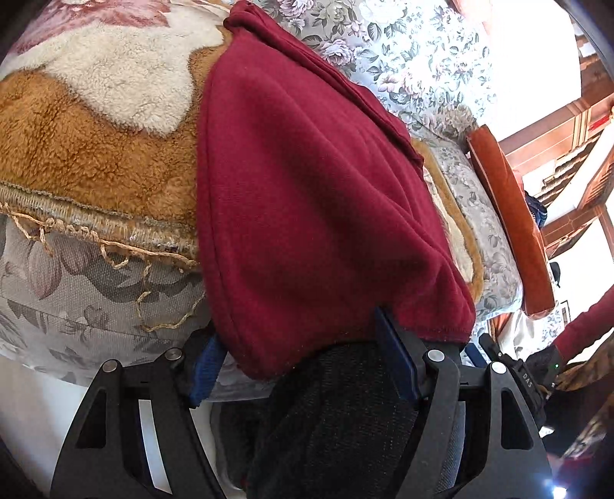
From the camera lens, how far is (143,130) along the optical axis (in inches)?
2.85

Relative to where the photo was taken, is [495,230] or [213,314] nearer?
[213,314]

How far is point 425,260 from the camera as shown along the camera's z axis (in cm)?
10.8

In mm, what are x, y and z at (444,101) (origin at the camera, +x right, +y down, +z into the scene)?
(429, -458, 519)

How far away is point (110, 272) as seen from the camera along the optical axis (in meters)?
0.074

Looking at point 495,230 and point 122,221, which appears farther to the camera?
point 495,230

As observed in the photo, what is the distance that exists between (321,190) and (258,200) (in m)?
0.028

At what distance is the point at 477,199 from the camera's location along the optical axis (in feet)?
1.671

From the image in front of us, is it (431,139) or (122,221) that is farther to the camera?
(431,139)

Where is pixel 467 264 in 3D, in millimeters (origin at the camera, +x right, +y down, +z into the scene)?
(327, 26, 394)

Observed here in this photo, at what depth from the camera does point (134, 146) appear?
0.227 ft

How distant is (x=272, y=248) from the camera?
3.71 inches

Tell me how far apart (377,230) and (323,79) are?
0.779 ft

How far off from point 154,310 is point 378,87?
0.613 meters

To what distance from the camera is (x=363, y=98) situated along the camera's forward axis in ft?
0.934

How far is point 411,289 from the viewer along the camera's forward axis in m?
0.112

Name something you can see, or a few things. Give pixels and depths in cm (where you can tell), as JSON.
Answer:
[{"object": "dark red garment", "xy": [307, 199], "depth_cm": 10.3}, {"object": "orange fleece cushion", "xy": [88, 153]}]

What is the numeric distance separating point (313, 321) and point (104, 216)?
102 mm
